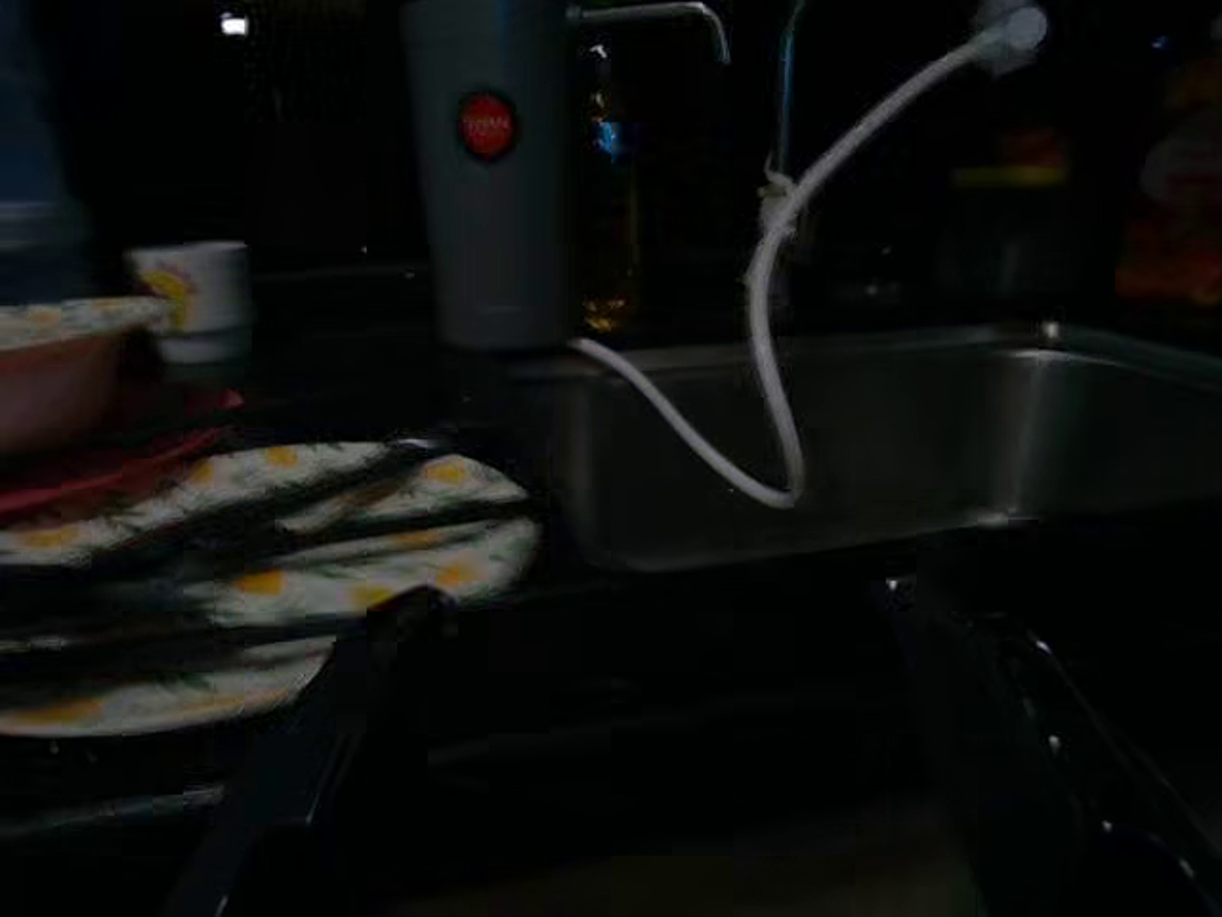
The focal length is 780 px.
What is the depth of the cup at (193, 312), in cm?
55.3
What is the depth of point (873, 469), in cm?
70.7
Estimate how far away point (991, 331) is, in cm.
70.9
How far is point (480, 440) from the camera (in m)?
0.364
